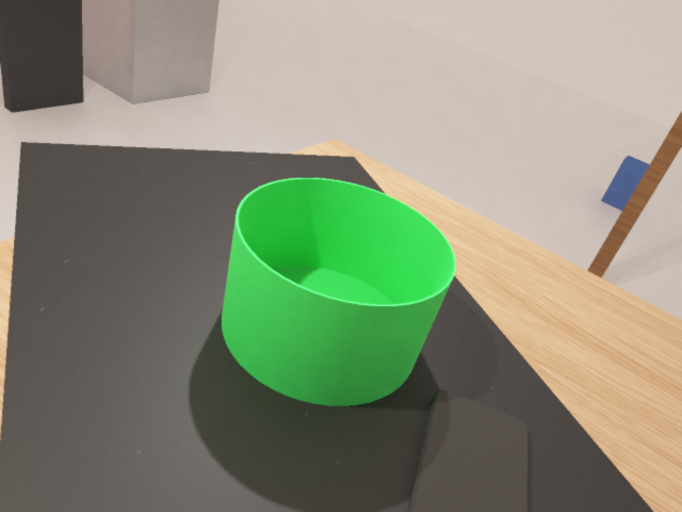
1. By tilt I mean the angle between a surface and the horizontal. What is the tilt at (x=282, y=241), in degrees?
89
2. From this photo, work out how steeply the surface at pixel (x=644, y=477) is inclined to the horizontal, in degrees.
0
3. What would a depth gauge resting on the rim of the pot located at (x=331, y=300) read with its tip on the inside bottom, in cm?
8.7
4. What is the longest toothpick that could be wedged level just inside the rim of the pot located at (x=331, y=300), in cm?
15.4
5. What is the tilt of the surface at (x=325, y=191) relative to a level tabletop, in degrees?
90
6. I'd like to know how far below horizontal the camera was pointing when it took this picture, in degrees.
33
